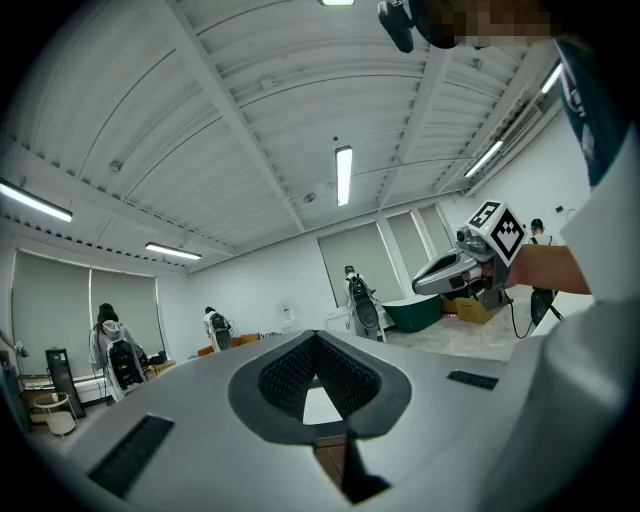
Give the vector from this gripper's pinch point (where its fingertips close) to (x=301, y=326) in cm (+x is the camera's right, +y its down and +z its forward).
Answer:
(-37.2, 162.6, 323.6)

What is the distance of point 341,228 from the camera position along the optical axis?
379.1 cm

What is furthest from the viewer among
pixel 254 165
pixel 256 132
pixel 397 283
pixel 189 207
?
pixel 397 283

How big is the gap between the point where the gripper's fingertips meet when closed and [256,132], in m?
1.822

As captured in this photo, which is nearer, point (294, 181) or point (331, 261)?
point (294, 181)

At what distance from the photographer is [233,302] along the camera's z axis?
3655 millimetres

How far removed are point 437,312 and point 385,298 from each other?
1217 mm

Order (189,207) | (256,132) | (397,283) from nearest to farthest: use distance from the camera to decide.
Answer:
(256,132) → (189,207) → (397,283)

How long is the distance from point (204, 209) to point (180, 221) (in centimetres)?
55.6

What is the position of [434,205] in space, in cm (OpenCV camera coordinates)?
(346.5, -147.0, 368.4)

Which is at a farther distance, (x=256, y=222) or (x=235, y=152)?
(x=256, y=222)

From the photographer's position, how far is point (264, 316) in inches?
137.30

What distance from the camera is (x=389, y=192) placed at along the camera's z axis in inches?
110.64

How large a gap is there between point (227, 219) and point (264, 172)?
56.40 inches

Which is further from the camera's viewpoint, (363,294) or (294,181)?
(363,294)

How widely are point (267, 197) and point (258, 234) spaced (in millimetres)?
1374

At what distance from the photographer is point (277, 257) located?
148.56 inches

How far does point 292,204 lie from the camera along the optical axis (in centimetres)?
269.4

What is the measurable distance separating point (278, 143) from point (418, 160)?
8.199 ft

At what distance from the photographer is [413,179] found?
2.841m

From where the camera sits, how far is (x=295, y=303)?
3481 millimetres

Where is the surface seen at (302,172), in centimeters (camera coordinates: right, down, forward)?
(-20.8, -118.7, 200.0)

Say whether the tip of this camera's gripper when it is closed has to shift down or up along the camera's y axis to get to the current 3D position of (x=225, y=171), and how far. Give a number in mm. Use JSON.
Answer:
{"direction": "up", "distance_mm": 1079}

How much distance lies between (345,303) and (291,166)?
3.010 metres

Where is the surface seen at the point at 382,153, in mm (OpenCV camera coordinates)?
(1007, -1568, 1960)

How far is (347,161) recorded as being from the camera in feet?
5.115

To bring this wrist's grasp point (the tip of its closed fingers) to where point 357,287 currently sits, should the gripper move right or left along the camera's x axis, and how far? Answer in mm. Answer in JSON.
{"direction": "right", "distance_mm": 700}
